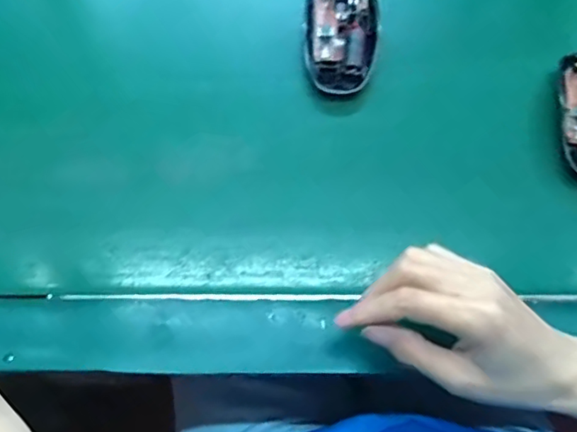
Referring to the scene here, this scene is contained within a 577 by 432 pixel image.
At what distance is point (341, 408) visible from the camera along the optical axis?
20.93 inches

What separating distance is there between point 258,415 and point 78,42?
15.03 inches

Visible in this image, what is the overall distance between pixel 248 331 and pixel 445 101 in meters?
0.406

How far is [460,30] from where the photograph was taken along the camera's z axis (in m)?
0.612

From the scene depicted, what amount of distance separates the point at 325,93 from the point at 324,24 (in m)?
0.062

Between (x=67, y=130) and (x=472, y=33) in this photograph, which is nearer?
(x=67, y=130)

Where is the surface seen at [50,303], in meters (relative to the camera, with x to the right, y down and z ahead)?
(-0.175, 0.065, 0.395)

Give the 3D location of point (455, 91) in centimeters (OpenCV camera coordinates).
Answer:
(18.5, -13.8, 66.0)

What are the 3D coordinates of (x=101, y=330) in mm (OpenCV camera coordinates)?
(-135, 83, 390)

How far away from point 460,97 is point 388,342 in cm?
41.2

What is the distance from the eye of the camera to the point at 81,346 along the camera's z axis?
15.04 inches

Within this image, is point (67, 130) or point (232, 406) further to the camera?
point (232, 406)

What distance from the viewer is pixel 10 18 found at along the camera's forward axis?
19.61 inches

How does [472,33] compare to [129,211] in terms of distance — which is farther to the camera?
[472,33]

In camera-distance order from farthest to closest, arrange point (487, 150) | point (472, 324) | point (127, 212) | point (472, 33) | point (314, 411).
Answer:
point (487, 150)
point (472, 33)
point (314, 411)
point (127, 212)
point (472, 324)

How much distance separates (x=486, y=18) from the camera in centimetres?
59.1

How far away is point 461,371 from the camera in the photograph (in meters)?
0.325

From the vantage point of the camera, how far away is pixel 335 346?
399 millimetres

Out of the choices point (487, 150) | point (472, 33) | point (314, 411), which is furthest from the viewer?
point (487, 150)

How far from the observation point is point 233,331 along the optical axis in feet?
1.318

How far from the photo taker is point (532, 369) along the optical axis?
0.319m

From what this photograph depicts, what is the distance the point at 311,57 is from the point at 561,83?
0.197m

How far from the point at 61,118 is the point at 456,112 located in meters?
0.444
